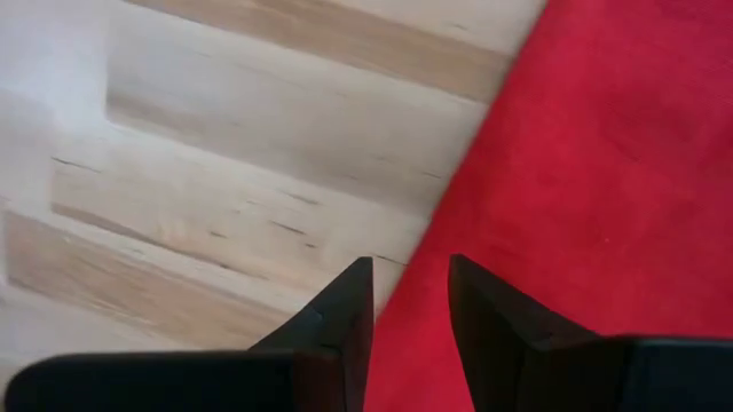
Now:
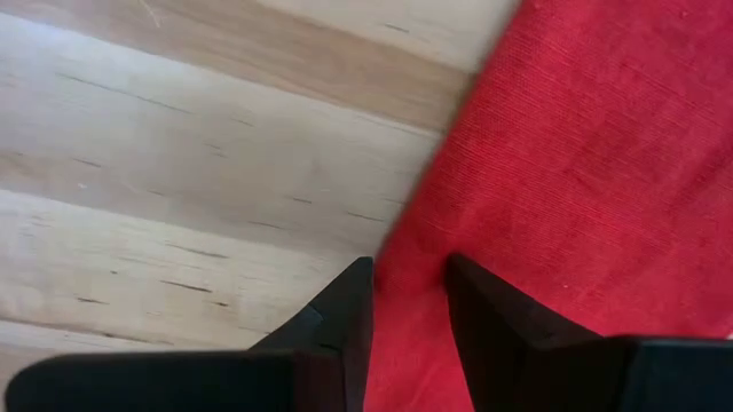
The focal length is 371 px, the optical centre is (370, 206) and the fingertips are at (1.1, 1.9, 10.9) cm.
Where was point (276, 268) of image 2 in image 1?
[356, 216]
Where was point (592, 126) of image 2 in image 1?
[618, 91]
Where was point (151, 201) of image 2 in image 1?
[270, 154]
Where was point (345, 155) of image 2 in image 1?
[415, 121]
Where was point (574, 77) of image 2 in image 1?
[597, 53]
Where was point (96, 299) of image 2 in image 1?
[221, 233]
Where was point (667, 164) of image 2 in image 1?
[693, 121]
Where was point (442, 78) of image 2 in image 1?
[490, 62]
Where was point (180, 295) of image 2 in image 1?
[281, 235]
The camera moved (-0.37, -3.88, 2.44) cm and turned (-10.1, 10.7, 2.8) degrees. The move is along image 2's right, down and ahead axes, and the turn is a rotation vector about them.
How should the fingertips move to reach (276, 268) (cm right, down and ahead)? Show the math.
Match in image 1: (356, 216)
Lens distortion: small
Without the rotation = (356, 216) rotated by (10.1, -10.7, -2.8) degrees = (283, 152)
Parallax in y = 152 - 268 = -116 px
Pixels from centre = 152 - 206 = -54 px
Depth = (focal length * move down - pixels from centre * move ahead) / parallax = (371 * (-3.88) - (-54) * 2.44) / (-116) = (-1439.48 - (-131.76)) / (-116) = -1307.72 / (-116) = 11.3 cm
Right of the camera = (x - centre x) * depth / focal length = (276 - 370) * 11.3 / 371 = -2.9 cm
Down from the camera = (y - centre y) * depth / focal length = (268 - 206) * 11.3 / 371 = 1.9 cm
Offset = (right, down, depth) - fingertips = (-2.9, 1.9, 11.3) - (1.1, 1.9, 10.9) = (-4.0, 0.0, 0.4) cm
Would the fingertips close on that exact spot? maybe
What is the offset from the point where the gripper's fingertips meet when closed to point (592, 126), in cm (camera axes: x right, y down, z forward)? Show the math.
Match in image 1: (618, 91)
Lens distortion: small
Without the rotation = (618, 91) rotated by (10.1, -10.7, -2.8) degrees = (534, 20)
Parallax in y = 20 - 126 = -106 px
Pixels from centre = 20 - 206 = -186 px
Depth = (focal length * move down - pixels from centre * move ahead) / parallax = (371 * (-3.88) - (-186) * 2.44) / (-106) = (-1439.48 - (-453.84)) / (-106) = -985.64 / (-106) = 9.3 cm
Right of the camera = (x - centre x) * depth / focal length = (592 - 370) * 9.3 / 371 = 5.6 cm
Down from the camera = (y - centre y) * depth / focal length = (126 - 206) * 9.3 / 371 = -2.0 cm
Offset = (right, down, depth) - fingertips = (5.6, -2.0, 9.3) - (1.1, 1.9, 10.9) = (4.5, -3.9, -1.6) cm
Would the fingertips close on that exact spot? no
